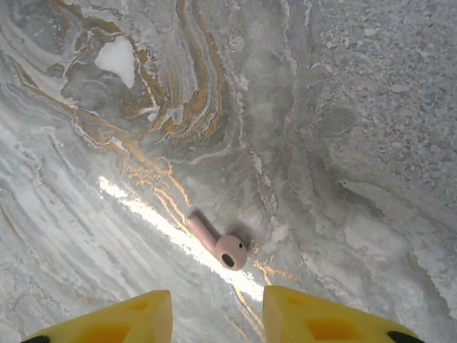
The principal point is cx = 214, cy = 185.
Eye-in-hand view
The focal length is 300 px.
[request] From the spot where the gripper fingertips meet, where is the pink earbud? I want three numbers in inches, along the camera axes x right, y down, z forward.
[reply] 0.2, -0.3, 1.7
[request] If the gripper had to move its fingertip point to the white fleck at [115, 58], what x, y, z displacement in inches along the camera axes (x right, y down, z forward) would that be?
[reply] -1.8, -3.6, 1.6
